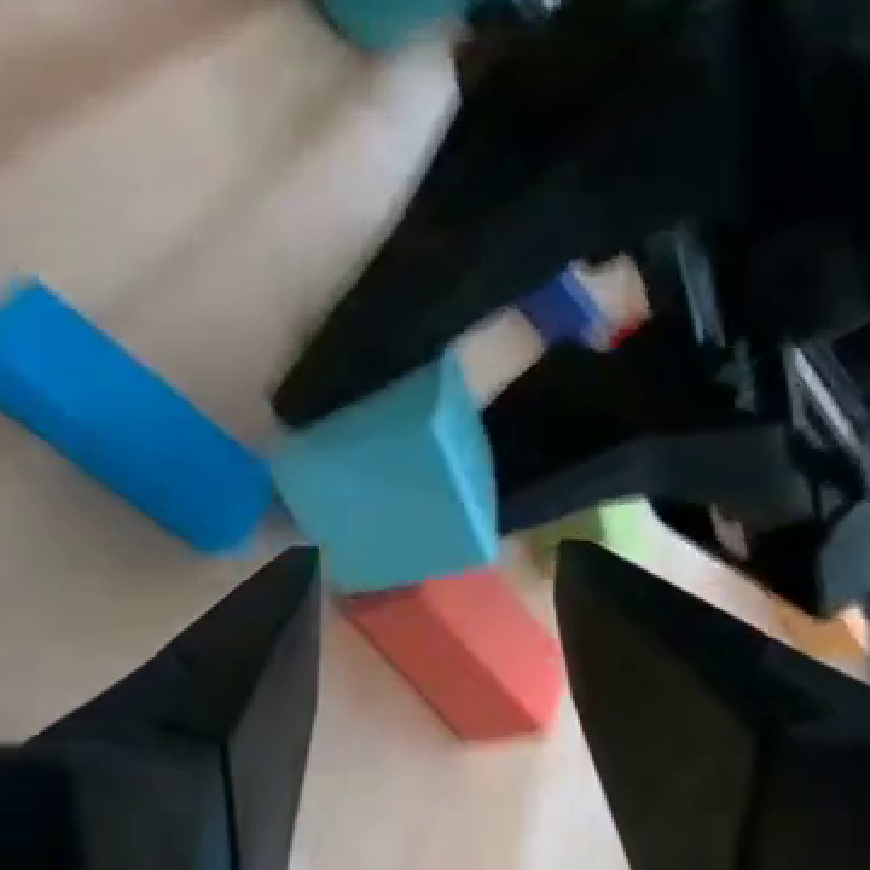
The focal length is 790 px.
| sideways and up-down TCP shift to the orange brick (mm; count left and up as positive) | (-16, -64) |
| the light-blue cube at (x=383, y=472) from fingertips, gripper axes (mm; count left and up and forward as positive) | (6, 9, 15) |
